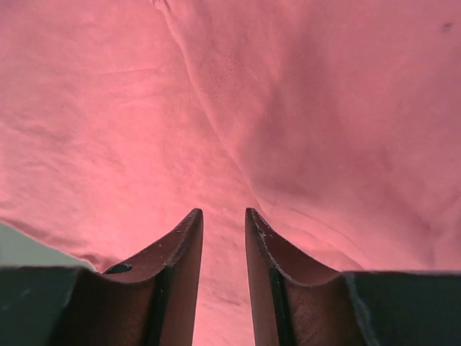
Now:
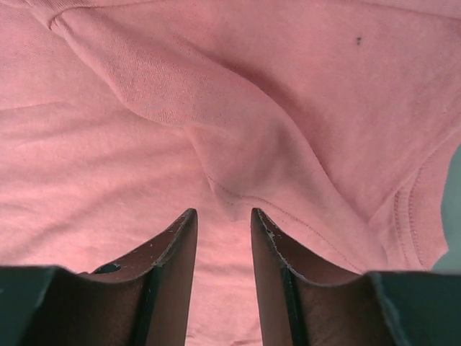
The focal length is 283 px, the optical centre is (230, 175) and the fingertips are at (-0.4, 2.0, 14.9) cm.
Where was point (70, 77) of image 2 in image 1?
[164, 47]
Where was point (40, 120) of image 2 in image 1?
[137, 83]
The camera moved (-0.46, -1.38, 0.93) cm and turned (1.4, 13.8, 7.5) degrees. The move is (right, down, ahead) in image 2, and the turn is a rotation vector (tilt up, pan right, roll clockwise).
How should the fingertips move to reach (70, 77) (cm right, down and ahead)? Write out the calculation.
Same point in image 1: (164, 47)
Lens distortion: small
Corrected for the turn = (164, 47) rotated by (-1.4, -13.8, -7.5) degrees = (70, 58)
Disparity in y = 58 - 77 = -19 px
Pixels from centre = 58 - 175 = -117 px
Depth = (focal length × move down - pixels from centre × move ahead) / disparity = (283 × (-1.38) - (-117) × 0.93) / (-19) = (-390.54 - (-108.81)) / (-19) = -281.73 / (-19) = 14.8 cm
Right of the camera ≈ -8.5 cm
Down from the camera ≈ -5.2 cm
From the fingertips = (right, down, depth) - fingertips = (-8.5, -5.2, 14.8) - (-0.4, 2.0, 14.9) = (-8.1, -7.2, -0.1) cm
Between the fingers? no
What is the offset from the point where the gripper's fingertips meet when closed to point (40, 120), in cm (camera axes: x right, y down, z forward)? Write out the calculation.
Same point in image 1: (137, 83)
Lens distortion: small
Corrected for the turn = (137, 83) rotated by (-1.4, -13.8, -7.5) degrees = (42, 99)
Disparity in y = 99 - 120 = -21 px
Pixels from centre = 99 - 175 = -76 px
Depth = (focal length × move down - pixels from centre × move ahead) / disparity = (283 × (-1.38) - (-76) × 0.93) / (-21) = (-390.54 - (-70.68)) / (-21) = -319.86 / (-21) = 15.2 cm
Right of the camera = (x - centre x) × depth / focal length = (40 - 230) × 15.2 / 283 = -10.2 cm
Down from the camera = (y - centre y) × depth / focal length = (120 - 175) × 15.2 / 283 = -3.0 cm
From the fingertips = (right, down, depth) - fingertips = (-10.2, -3.0, 15.2) - (-0.4, 2.0, 14.9) = (-9.8, -5.0, 0.3) cm
Between the fingers? no
